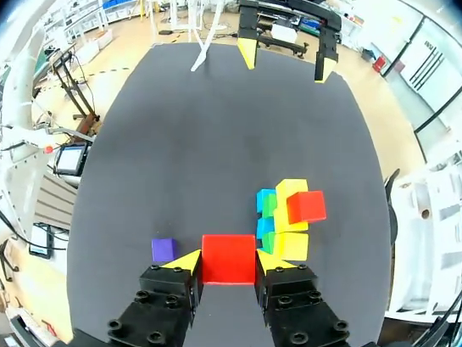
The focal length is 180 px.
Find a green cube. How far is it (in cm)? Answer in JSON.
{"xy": [269, 201], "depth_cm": 22.3}
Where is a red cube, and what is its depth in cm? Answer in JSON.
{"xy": [306, 206], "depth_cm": 16.4}
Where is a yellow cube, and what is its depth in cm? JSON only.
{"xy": [291, 244], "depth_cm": 17.9}
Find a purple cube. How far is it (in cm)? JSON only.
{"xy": [164, 248], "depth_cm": 21.2}
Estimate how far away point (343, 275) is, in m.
0.256
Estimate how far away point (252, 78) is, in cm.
38.5
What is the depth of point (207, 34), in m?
1.804
